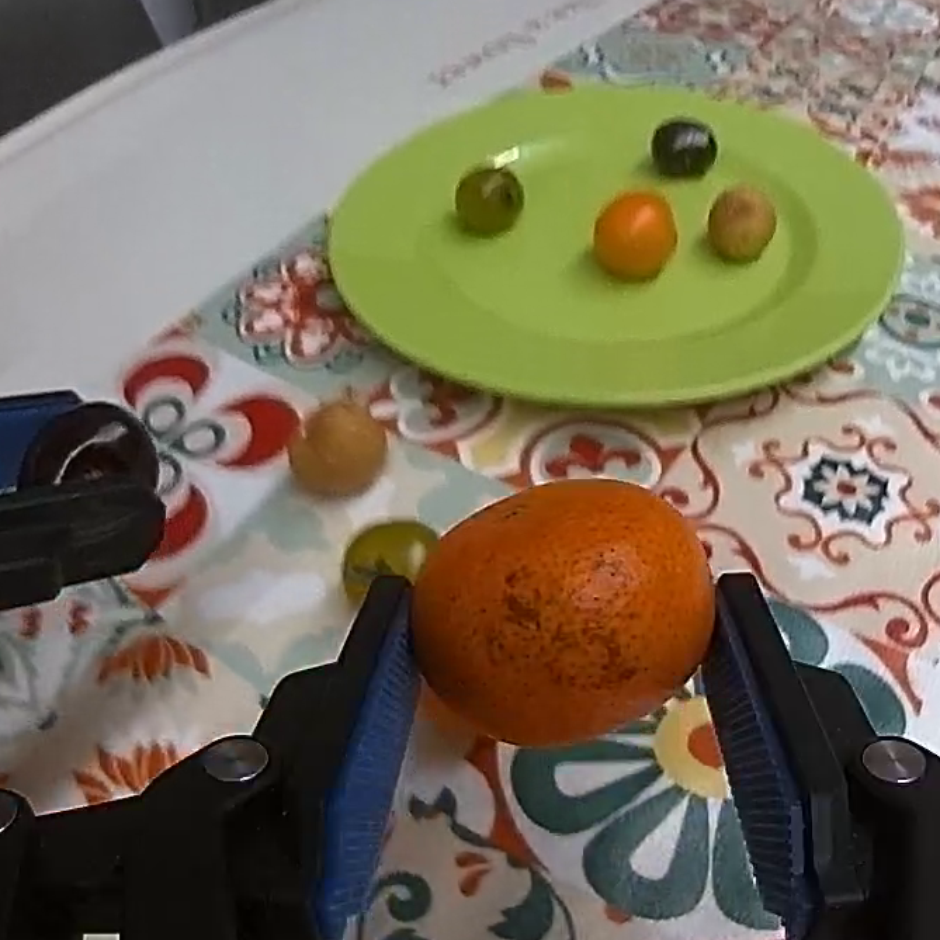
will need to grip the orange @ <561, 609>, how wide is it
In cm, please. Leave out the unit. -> 4.0
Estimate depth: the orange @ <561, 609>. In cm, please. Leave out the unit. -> 10.1
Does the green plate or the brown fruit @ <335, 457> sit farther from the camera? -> green plate
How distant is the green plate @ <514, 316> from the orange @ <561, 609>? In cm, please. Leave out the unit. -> 20.9
